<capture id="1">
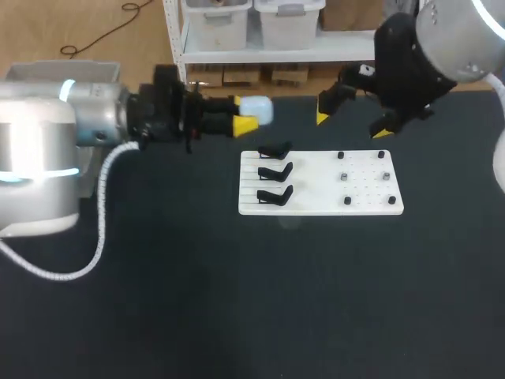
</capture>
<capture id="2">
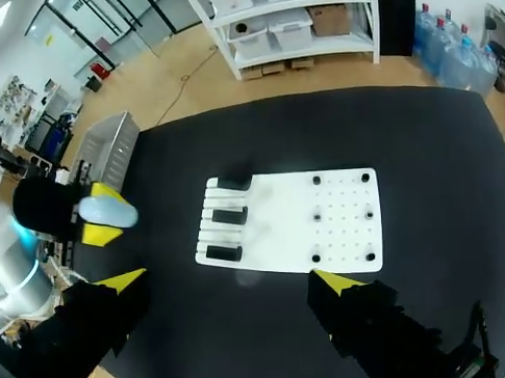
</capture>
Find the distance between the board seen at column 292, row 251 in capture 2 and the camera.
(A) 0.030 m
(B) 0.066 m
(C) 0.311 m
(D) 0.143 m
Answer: (C) 0.311 m
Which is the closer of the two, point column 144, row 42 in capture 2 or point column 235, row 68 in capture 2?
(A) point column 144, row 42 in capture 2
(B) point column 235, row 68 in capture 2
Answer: (B) point column 235, row 68 in capture 2
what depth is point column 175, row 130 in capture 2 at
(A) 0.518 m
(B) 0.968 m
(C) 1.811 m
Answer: (A) 0.518 m
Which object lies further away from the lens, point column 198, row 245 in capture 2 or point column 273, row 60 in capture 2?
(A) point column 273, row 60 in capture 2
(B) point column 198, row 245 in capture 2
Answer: (A) point column 273, row 60 in capture 2
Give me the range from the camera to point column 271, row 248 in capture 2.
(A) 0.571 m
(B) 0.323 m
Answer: (B) 0.323 m
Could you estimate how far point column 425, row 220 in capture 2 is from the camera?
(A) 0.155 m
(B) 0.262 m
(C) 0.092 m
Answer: (B) 0.262 m
